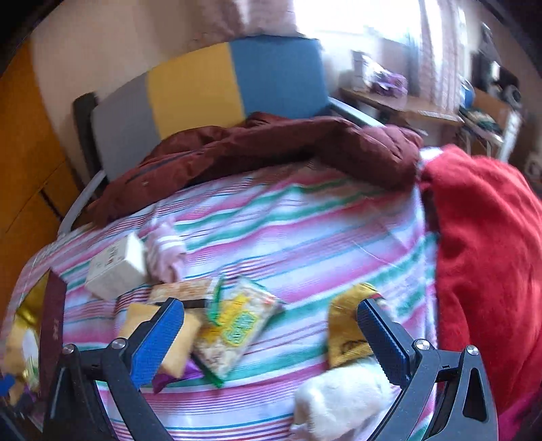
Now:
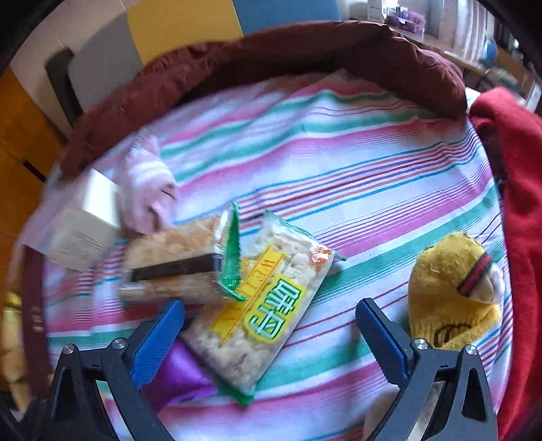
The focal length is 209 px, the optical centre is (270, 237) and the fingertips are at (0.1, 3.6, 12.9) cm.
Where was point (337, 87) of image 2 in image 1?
[304, 179]
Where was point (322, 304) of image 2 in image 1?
[271, 330]
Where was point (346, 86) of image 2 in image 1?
[311, 176]
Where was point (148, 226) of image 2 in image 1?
[168, 278]
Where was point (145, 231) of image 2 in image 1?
[166, 280]
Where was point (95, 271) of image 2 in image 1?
[121, 301]
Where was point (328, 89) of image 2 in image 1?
[296, 182]
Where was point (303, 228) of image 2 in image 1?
[263, 285]
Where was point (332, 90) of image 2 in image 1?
[299, 183]
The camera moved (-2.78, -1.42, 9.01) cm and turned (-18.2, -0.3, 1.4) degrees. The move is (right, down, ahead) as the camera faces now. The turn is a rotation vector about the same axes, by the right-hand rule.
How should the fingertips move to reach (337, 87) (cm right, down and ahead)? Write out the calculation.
In image 1: (304, 179)
Lens distortion: too large to triangulate
Depth by eye ≈ 19.8 cm
Right of the camera ≈ 8.4 cm
Down from the camera ≈ -18.6 cm
Offset = (right, down, depth) − fingertips = (8.4, -18.6, 19.8) − (0.1, 3.6, 12.9) = (8.3, -22.2, 6.9) cm
Between the fingers? no
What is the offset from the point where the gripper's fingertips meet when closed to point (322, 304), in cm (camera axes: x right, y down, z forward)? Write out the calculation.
In image 1: (271, 330)
Lens distortion: small
Corrected for the turn = (271, 330) rotated by (18.2, 0.3, -1.4) degrees = (273, 258)
Disparity in x = 273 − 322 = -49 px
Pixels from centre = 273 − 270 = 3 px
Depth = (focal length × move right − pixels from centre × move ahead) ÷ disparity = (209 × (-2.78) − 3 × 9.01) ÷ (-49) = (-581.02 − 27.03) ÷ (-49) = -608.05 ÷ (-49) = 12.4 cm
Right of the camera ≈ 3.3 cm
Down from the camera ≈ 4.2 cm
Offset = (right, down, depth) − fingertips = (3.3, 4.2, 12.4) − (0.1, 3.6, 12.9) = (3.2, 0.6, -0.5) cm
Between the fingers? maybe
